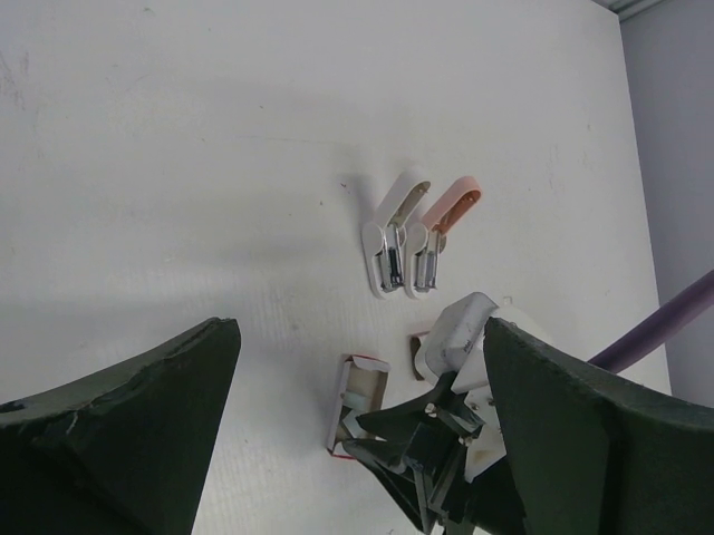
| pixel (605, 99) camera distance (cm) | 66 |
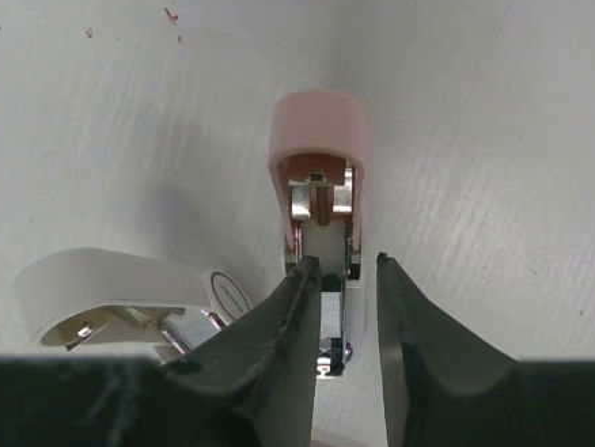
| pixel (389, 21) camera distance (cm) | 17 |
